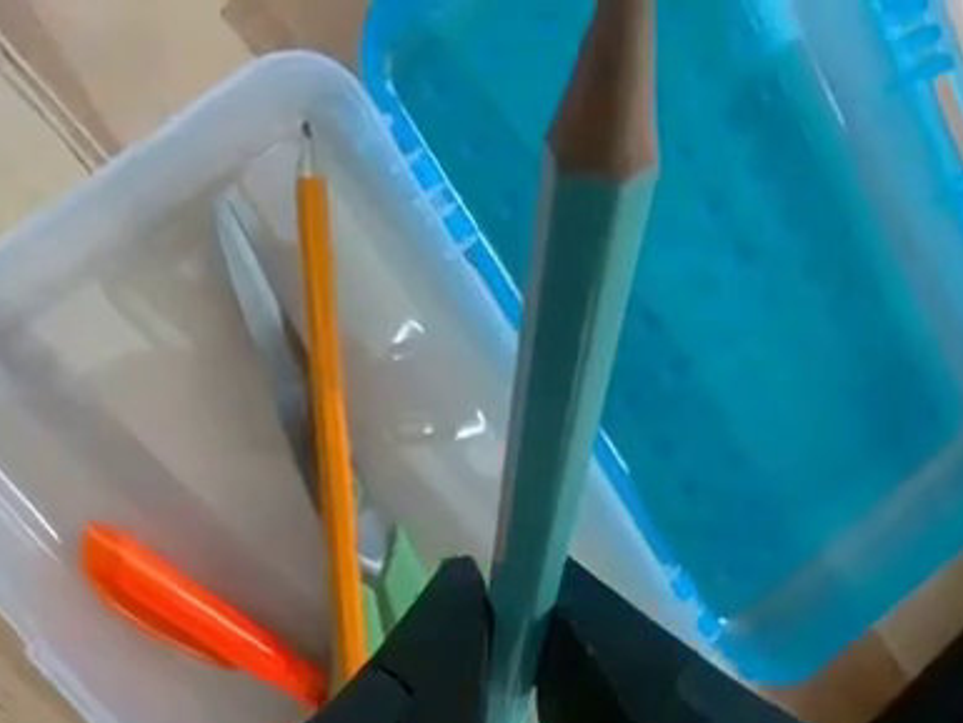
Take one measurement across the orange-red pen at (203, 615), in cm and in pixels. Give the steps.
True span ≈ 1.6 cm
Endpoints: (182, 647), (216, 598)
Span in the image = √((216 − 182)² + (647 − 598)²) = 60 px
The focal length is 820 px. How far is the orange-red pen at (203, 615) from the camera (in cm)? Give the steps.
Depth = focal length × true span / span in the image = 820 × 1.6 / 60 = 21.9 cm
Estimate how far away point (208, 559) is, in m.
0.220
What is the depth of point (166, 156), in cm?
20.1
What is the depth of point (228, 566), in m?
0.222
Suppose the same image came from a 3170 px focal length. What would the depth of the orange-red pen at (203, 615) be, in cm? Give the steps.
Depth = focal length × true span / span in the image = 3170 × 1.6 / 60 = 84.5 cm
